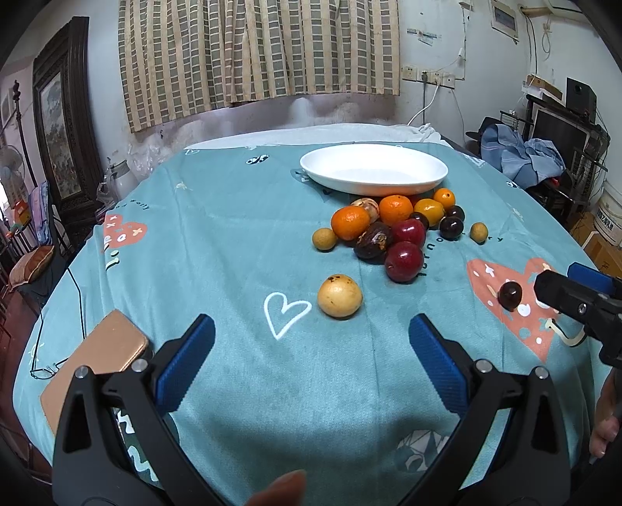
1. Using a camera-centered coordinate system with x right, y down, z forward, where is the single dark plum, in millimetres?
199, 48, 172
